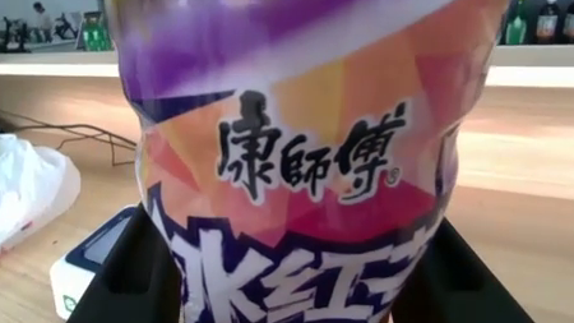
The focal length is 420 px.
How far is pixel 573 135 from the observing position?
1.660 ft

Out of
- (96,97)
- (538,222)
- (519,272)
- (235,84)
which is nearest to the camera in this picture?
(235,84)

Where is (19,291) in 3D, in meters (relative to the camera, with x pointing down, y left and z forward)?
(0.139, 0.285, 0.413)

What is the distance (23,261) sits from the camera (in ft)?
1.522

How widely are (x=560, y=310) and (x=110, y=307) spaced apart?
41.3cm

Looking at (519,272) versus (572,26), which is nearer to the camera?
(519,272)

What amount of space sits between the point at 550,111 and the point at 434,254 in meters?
0.499

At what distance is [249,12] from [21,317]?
1.480 ft

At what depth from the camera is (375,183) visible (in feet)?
0.213

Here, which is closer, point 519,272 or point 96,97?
point 519,272

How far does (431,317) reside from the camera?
80 mm

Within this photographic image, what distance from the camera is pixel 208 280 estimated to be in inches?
2.88

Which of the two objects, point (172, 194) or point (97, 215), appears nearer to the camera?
point (172, 194)

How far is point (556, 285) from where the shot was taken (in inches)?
15.71

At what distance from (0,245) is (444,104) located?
1.814ft

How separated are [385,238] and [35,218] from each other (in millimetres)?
535

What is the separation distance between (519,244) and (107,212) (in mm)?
509

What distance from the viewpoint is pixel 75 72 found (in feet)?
2.237

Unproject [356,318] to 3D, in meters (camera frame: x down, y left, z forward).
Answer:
(0.030, -0.013, 0.079)

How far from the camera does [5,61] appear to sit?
786 mm

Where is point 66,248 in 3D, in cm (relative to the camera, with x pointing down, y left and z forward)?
(10.7, 27.1, 48.6)

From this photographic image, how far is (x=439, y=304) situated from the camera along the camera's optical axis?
78 millimetres

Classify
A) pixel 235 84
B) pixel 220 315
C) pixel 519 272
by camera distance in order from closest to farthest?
pixel 235 84
pixel 220 315
pixel 519 272
